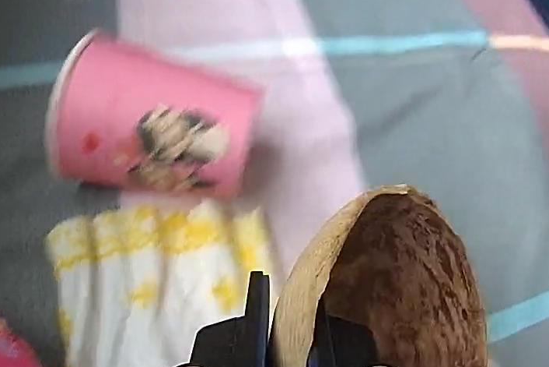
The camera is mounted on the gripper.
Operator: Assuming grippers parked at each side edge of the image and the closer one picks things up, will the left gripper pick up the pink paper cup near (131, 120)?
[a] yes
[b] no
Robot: [a]
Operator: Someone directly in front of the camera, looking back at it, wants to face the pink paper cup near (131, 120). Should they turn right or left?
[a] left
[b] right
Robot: [b]
